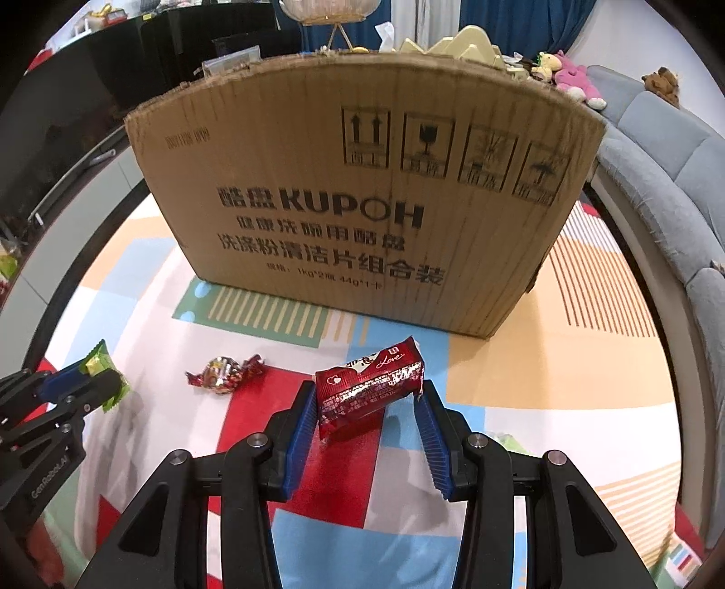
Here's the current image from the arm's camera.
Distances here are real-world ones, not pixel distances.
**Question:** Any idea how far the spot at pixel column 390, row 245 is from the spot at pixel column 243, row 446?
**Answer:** My estimate is 10.2 centimetres.

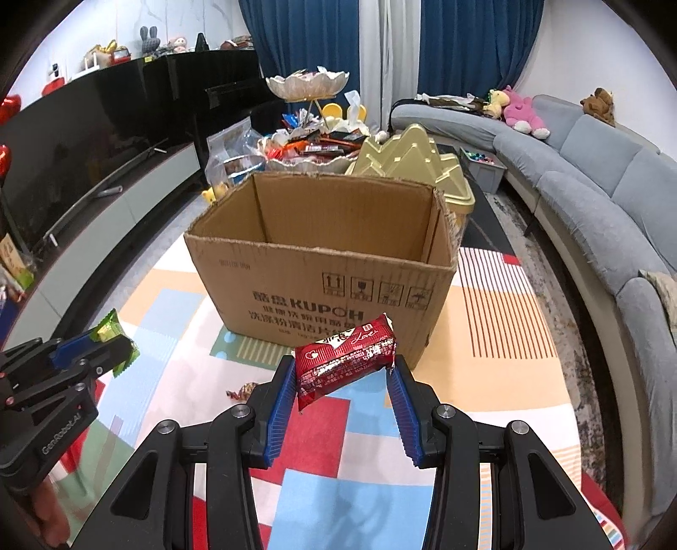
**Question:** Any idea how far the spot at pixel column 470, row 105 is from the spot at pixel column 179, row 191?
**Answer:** My estimate is 223.4 centimetres.

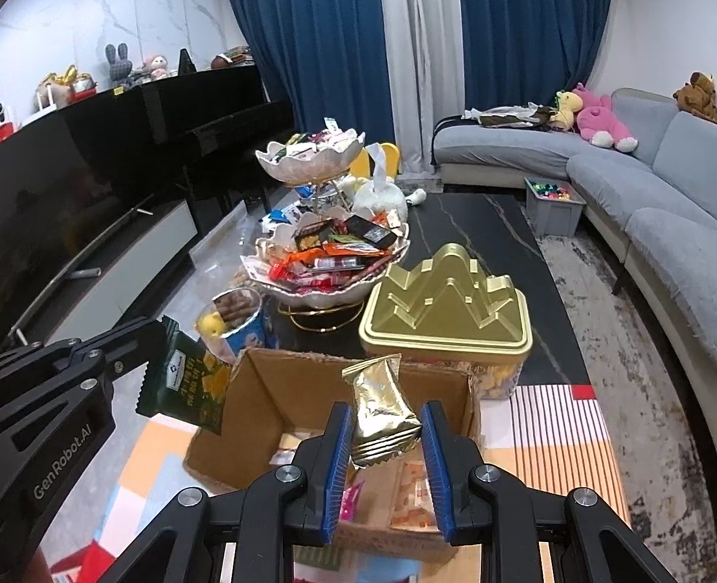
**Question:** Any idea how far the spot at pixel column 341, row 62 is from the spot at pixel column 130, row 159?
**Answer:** My estimate is 158.9 centimetres.

